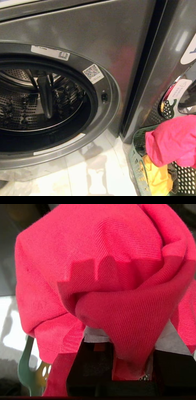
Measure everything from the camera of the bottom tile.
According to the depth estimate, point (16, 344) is 65.8 centimetres from the camera.
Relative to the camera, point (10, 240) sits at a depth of 38.3 centimetres.
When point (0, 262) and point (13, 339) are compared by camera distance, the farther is point (13, 339).
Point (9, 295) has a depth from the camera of 68.1 centimetres.
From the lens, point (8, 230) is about 35.5 centimetres away.
